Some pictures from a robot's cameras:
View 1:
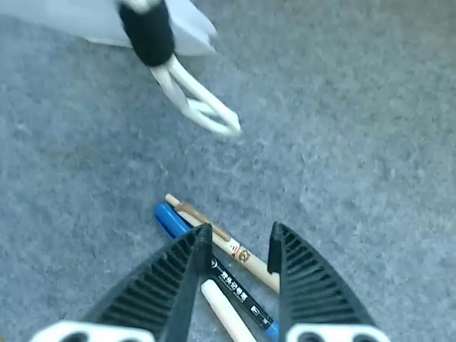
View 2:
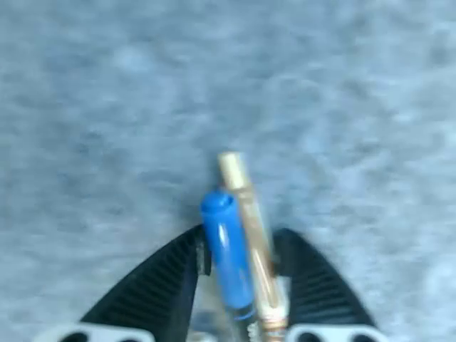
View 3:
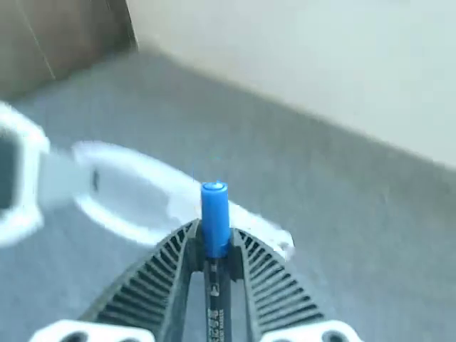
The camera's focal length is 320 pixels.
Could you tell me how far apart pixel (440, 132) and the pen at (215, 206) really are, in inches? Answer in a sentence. A straight line from pixel (440, 132) to the pen at (215, 206) would be 16.5 inches long.
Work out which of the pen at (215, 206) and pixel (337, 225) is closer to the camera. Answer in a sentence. In this photo, of the pen at (215, 206) and pixel (337, 225), the one closer to the camera is the pen at (215, 206).
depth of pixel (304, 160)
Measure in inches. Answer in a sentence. In camera coordinates, pixel (304, 160) has a depth of 18.3 inches.
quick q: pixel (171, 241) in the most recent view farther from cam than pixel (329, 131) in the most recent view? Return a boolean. false
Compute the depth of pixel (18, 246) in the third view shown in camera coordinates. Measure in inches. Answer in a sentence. In camera coordinates, pixel (18, 246) in the third view shown has a depth of 15.3 inches.
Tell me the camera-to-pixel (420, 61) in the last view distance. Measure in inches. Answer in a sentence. Measured from the camera, pixel (420, 61) in the last view is 15.6 inches away.
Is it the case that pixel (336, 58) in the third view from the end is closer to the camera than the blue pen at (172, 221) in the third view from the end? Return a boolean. false
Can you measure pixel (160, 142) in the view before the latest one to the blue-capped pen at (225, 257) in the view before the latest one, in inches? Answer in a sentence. As the crow flies, pixel (160, 142) in the view before the latest one to the blue-capped pen at (225, 257) in the view before the latest one is 2.0 inches.
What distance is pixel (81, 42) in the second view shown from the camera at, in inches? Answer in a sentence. Seen from the camera, pixel (81, 42) in the second view shown lies at a depth of 4.4 inches.
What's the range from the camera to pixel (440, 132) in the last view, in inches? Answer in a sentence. The z-distance from the camera to pixel (440, 132) in the last view is 16.8 inches.
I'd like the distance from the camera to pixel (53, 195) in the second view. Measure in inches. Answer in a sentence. Measured from the camera, pixel (53, 195) in the second view is 5.2 inches away.
